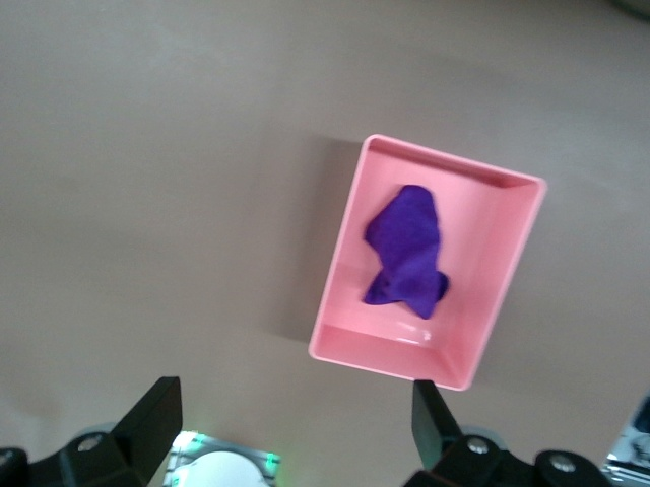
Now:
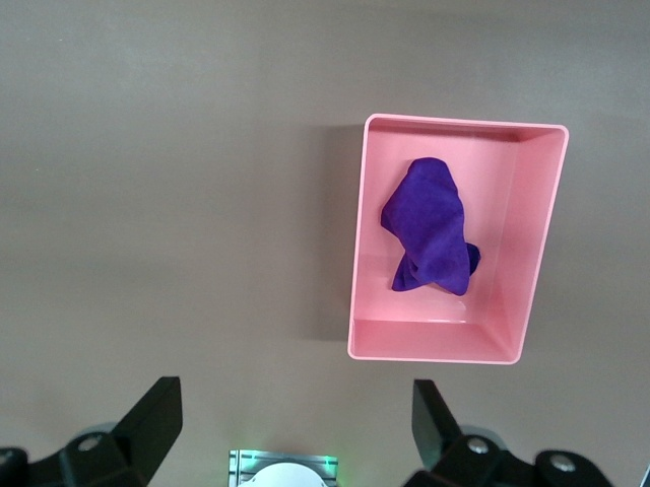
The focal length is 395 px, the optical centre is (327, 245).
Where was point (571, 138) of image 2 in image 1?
[549, 193]
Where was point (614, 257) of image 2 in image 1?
[571, 310]
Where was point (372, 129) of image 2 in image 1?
[371, 148]
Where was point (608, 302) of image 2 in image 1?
[559, 352]
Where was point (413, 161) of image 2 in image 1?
[404, 186]
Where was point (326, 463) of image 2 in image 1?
[268, 460]
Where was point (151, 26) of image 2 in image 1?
[189, 15]
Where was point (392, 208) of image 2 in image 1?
[376, 225]
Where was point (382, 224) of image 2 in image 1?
[364, 238]
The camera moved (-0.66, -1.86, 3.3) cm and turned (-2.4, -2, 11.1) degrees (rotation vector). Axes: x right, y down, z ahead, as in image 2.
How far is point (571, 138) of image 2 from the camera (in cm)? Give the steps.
In image 1: (549, 193)
Lens distortion: small
Without the rotation = (549, 193) rotated by (2.4, 2, -11.1) degrees = (553, 130)
Parallax in x = 553 − 571 = -18 px
Pixels from centre = 553 − 327 = 226 px
Depth = (focal length × move right − pixels from centre × move ahead) / parallax = (395 × (-0.66) − 226 × 3.3) / (-18) = (-260.7 − 745.8) / (-18) = -1006.5 / (-18) = 55.9 cm
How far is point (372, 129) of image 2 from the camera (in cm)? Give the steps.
In image 1: (371, 148)
Lens distortion: small
Without the rotation = (371, 148) rotated by (2.4, 2, -11.1) degrees = (364, 122)
Parallax in x = 364 − 372 = -8 px, too small to triangulate
Depth ≈ 54.2 cm
